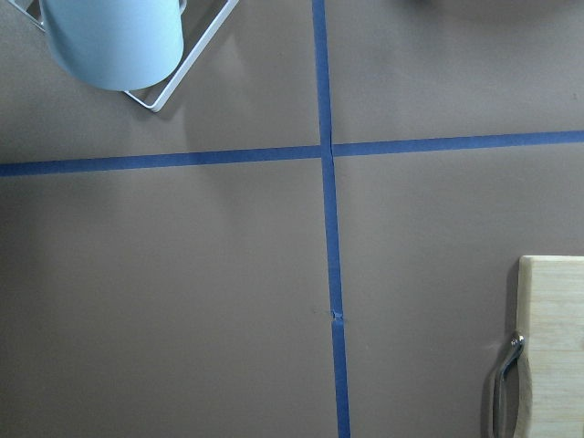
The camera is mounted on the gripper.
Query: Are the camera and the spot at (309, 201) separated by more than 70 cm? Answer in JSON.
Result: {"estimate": false}
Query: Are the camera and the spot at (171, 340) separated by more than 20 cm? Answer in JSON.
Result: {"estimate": true}
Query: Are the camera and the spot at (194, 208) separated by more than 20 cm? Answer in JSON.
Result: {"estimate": true}
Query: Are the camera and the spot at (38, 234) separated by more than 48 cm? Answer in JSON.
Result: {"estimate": false}
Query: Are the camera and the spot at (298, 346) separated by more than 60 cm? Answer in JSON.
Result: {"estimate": false}
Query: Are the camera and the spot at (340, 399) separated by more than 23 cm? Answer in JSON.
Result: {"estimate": true}
